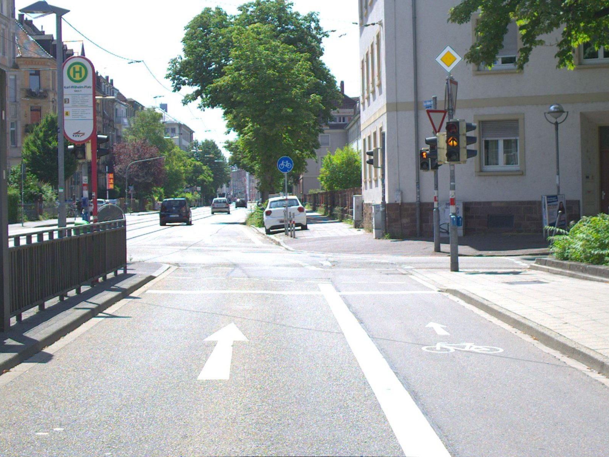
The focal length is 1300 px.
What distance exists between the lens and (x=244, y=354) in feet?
41.7

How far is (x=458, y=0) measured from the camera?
39141 mm

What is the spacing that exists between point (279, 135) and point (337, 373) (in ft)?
191

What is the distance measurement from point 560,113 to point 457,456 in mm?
31455

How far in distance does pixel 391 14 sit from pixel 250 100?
3862cm

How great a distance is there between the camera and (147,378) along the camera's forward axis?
36.6 ft

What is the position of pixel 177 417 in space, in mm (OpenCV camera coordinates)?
(-889, 1319, 9173)

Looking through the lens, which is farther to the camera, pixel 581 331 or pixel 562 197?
pixel 562 197

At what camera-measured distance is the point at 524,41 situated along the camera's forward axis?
3856 cm

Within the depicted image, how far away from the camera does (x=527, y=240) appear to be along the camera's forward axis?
36509 millimetres

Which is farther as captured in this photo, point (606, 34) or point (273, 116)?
point (273, 116)

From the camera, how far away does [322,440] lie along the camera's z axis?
27.0 feet

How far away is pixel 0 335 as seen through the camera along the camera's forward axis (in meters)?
12.8

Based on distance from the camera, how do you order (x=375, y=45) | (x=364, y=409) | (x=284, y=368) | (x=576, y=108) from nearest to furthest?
1. (x=364, y=409)
2. (x=284, y=368)
3. (x=576, y=108)
4. (x=375, y=45)

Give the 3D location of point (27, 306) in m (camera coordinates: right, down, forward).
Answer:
(-3.01, 0.84, 14.13)

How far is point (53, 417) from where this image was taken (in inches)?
356

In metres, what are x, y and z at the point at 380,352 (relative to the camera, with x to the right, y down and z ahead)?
(0.75, 1.22, 12.94)

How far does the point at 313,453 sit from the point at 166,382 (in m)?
3.27

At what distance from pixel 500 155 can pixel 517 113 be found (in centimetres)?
142

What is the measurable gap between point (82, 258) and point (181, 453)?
10.3m

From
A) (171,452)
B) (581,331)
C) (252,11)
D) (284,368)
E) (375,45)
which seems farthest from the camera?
(252,11)

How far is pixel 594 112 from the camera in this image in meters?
37.8
